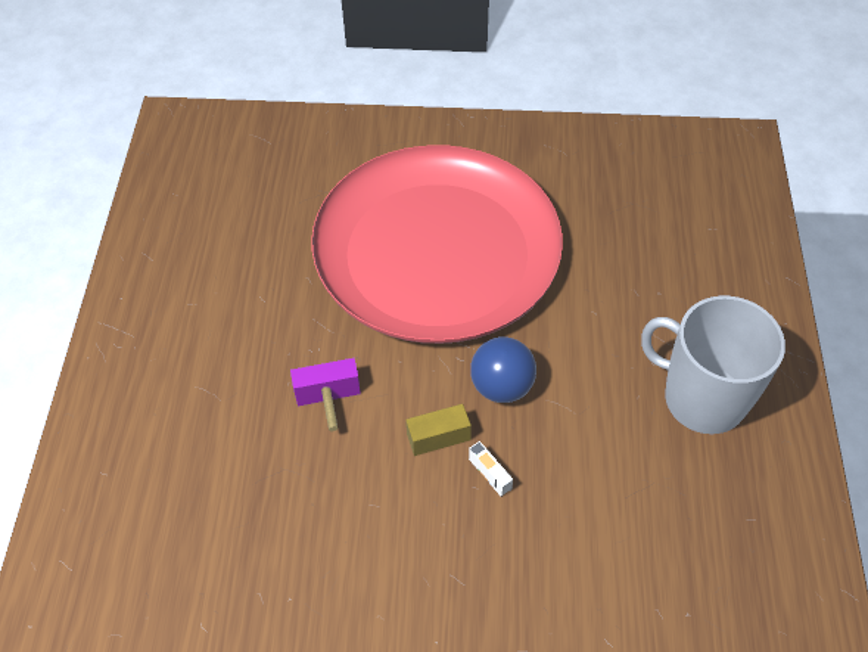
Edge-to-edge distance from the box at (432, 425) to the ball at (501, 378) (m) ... 0.023
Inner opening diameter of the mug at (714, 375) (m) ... 0.091
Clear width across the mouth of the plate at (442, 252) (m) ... 0.275
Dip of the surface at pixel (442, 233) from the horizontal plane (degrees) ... 0
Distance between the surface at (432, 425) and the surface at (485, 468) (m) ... 0.067
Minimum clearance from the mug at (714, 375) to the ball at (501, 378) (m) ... 0.110
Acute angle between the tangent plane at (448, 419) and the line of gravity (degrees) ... 90
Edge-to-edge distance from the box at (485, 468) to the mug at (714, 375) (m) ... 0.184
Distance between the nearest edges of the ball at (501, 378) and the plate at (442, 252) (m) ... 0.017
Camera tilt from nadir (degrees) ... 35
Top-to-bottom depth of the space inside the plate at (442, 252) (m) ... 0.028
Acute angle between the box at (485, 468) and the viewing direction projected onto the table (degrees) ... 36
